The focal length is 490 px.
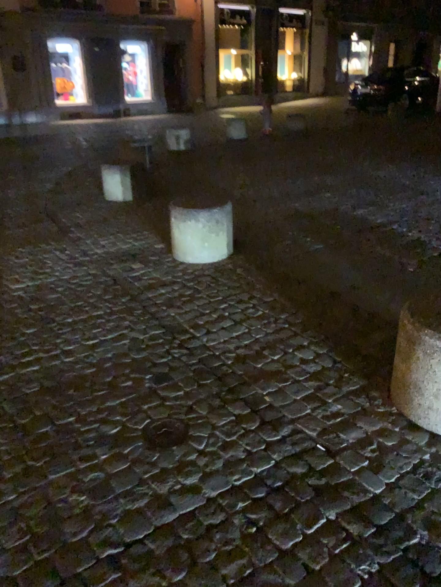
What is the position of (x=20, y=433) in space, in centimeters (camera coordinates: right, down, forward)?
(-79, 59, 195)

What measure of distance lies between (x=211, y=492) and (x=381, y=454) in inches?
26.1

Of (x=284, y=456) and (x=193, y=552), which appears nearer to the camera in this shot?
(x=193, y=552)

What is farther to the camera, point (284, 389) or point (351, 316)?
point (351, 316)

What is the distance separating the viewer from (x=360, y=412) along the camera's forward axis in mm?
2055

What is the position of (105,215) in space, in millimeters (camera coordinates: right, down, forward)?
(-1147, -722, 4918)

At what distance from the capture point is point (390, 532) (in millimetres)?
1533

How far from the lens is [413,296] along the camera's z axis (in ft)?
7.46

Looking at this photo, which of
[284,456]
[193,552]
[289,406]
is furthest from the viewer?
[289,406]

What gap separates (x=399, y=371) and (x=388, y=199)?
3365 mm

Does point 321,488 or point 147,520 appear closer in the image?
point 147,520

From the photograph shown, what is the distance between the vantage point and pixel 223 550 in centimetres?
147

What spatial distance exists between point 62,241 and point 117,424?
261 cm

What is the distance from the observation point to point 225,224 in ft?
12.3

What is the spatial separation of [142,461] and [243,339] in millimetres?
1002

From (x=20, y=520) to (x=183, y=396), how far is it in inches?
32.2

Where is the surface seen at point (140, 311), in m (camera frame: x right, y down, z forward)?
(-0.48, 0.15, 2.97)

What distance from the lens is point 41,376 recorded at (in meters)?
2.33

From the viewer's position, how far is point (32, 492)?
65.9 inches

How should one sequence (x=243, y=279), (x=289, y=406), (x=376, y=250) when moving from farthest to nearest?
(x=376, y=250), (x=243, y=279), (x=289, y=406)

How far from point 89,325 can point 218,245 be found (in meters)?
1.29

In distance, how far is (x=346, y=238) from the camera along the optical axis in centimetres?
405

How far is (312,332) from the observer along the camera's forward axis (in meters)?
2.69
